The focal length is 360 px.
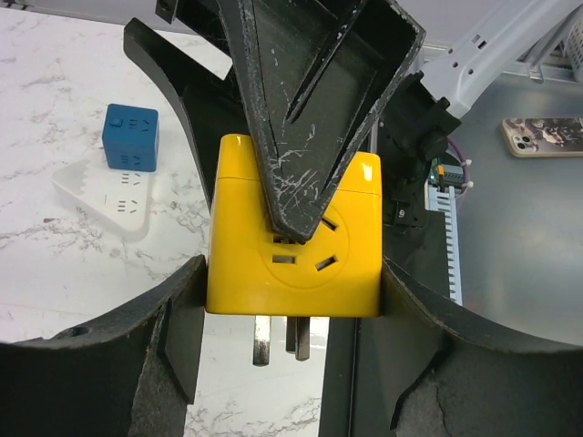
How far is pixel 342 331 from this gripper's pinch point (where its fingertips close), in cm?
30.9

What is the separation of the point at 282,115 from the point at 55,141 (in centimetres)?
55.5

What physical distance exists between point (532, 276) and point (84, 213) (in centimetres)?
60.5

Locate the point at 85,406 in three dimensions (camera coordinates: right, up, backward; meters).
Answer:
(-0.037, -0.033, -0.062)

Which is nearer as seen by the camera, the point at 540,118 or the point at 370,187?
the point at 370,187

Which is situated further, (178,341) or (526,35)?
(526,35)

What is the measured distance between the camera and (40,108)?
0.552m

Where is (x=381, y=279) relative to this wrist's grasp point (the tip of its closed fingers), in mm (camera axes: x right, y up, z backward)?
(31, -2, 26)

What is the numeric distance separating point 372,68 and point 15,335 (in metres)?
0.481

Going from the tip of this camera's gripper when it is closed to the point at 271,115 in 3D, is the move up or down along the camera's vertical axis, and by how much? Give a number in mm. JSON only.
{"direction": "up", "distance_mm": 50}

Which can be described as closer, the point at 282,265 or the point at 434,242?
the point at 282,265

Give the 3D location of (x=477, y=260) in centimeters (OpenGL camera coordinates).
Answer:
(24.3, -5.5, -47.8)

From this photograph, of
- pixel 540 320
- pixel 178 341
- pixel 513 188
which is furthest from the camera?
pixel 513 188

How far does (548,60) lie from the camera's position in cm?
66.9

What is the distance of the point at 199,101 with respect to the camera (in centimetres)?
17.6

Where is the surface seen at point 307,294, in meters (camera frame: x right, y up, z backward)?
(0.003, -0.024, -0.113)

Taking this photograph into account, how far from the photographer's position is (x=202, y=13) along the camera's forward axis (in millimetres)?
177

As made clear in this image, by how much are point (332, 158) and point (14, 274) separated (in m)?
0.487

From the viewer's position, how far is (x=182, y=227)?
1.560ft

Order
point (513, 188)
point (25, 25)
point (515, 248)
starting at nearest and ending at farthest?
point (515, 248) → point (513, 188) → point (25, 25)

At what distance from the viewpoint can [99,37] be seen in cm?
63.5

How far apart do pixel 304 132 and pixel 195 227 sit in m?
0.393

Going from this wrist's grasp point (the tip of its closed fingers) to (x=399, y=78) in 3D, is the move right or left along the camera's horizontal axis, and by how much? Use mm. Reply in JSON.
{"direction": "right", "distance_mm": 35}

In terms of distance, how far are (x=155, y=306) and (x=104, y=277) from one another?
1.321 feet

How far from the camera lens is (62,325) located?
409 mm

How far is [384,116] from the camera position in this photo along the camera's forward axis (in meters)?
0.443

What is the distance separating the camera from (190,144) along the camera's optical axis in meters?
0.176
